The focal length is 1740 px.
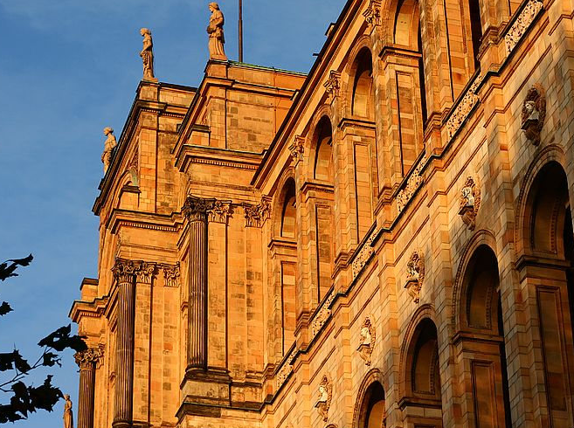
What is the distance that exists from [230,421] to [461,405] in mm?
15487

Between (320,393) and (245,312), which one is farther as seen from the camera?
(245,312)

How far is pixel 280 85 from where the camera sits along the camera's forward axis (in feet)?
187

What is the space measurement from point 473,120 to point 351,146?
10.1 m

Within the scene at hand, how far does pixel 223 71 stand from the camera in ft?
185

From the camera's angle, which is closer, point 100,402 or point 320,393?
point 320,393

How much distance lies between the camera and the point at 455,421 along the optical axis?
1378 inches

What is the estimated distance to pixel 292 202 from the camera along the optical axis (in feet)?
173

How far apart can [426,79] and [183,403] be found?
14.8m

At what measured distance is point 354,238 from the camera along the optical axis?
44.3m

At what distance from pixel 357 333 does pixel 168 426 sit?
15101 mm

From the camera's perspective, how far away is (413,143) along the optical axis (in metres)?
41.6

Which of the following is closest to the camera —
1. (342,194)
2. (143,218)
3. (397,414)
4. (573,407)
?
(573,407)

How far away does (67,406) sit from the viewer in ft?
231

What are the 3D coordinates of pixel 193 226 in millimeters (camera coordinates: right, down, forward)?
(-2853, 387, 53307)

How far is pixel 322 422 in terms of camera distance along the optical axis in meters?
43.9

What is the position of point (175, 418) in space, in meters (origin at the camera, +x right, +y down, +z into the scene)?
(-3.58, 6.56, 55.96)

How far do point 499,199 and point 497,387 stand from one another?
402 cm

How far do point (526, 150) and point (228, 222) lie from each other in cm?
2147

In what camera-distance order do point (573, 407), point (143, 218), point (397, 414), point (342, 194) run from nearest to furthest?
point (573, 407)
point (397, 414)
point (342, 194)
point (143, 218)

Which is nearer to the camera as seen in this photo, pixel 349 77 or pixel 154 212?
pixel 349 77

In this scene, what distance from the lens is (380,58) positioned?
43.1 metres

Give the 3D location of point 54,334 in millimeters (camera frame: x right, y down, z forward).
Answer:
(-2599, 1354, 19566)
